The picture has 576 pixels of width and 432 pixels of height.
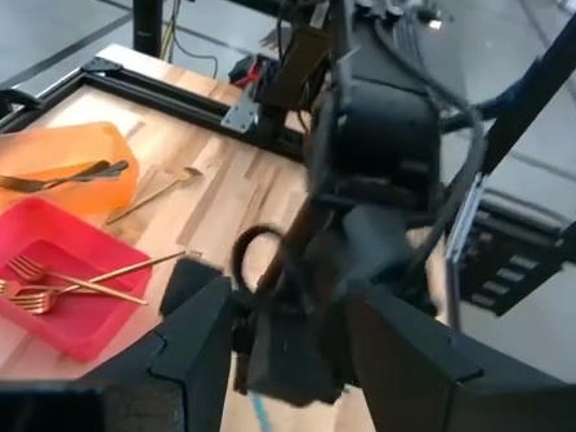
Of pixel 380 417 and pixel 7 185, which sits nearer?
pixel 380 417

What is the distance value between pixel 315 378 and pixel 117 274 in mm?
290

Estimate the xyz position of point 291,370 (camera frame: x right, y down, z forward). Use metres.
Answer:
(0.002, 0.096, 0.259)

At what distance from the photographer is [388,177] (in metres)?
0.26

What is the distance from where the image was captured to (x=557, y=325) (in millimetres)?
1974

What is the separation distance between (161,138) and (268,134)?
0.640ft

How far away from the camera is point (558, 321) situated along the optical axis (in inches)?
78.33

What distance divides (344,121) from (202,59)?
2.81 m

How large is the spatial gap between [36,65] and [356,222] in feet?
8.62

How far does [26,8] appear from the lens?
2.65 m

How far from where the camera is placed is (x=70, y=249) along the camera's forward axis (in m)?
0.52

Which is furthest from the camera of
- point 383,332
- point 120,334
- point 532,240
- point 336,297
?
point 532,240

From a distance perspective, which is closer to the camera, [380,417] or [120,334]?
[380,417]

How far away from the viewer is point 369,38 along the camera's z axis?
0.984 feet

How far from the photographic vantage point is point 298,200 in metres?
0.72

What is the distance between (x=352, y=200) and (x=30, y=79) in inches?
97.47

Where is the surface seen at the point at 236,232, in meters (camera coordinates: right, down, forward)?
(-0.079, 0.025, 0.625)

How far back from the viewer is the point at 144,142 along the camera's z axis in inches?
28.00

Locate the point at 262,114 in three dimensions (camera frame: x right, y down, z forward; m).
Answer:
(-0.049, -0.187, 0.768)

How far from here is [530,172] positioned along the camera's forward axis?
2833 millimetres

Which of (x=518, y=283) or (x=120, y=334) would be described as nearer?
(x=120, y=334)

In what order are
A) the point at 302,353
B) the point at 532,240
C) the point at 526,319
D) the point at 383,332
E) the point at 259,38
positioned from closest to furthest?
1. the point at 383,332
2. the point at 302,353
3. the point at 532,240
4. the point at 526,319
5. the point at 259,38

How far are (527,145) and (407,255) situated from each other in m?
3.34
